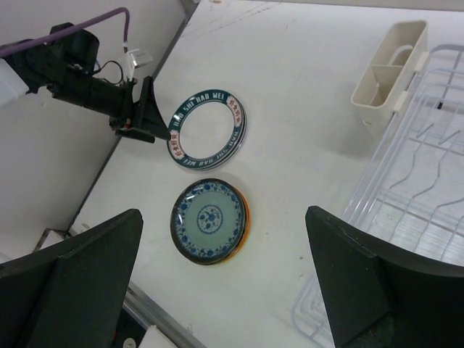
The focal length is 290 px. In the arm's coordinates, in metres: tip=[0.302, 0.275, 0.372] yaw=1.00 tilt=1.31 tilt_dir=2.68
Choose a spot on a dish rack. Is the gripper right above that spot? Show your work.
Dish rack: at (407, 202)
Where the gripper would land: (322, 270)
Gap right in the picture ≈ 0.134 m
Gap up in the picture ≈ 0.088 m
Picture right, in the arm's axes = (cos(yaw), sin(yaw)) = (cos(1.00), sin(1.00)) = (0.540, 0.841)
Picture up, in the arm's axes = (-sin(yaw), cos(yaw)) = (-0.841, 0.540)
Move = gap right × picture right + gap up × picture up = 0.134 × (0.540, 0.841) + 0.088 × (-0.841, 0.540) = (-0.002, 0.160) m
New position = tip + move = (0.302, 0.275) + (-0.002, 0.160) = (0.300, 0.435) m
Length of the move = √((-0.002)² + 0.160²) = 0.160 m
Lined up (within 0.02 m)? 0.160 ≥ 0.02, so no
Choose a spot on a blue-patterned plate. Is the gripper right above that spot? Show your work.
Blue-patterned plate: at (208, 212)
Where the gripper would land: (322, 270)
Gap right in the picture ≈ -0.181 m
Gap up in the picture ≈ 0.108 m
Picture right, in the arm's axes = (cos(yaw), sin(yaw)) = (cos(1.00), sin(1.00)) = (0.540, 0.841)
Picture up, in the arm's axes = (-sin(yaw), cos(yaw)) = (-0.841, 0.540)
Move = gap right × picture right + gap up × picture up = -0.181 × (0.540, 0.841) + 0.108 × (-0.841, 0.540) = (-0.189, -0.094) m
New position = tip + move = (0.302, 0.275) + (-0.189, -0.094) = (0.113, 0.181) m
Length of the move = √((-0.189)² + (-0.094)²) = 0.211 m
Lined up (within 0.02 m)? 0.211 ≥ 0.02, so no
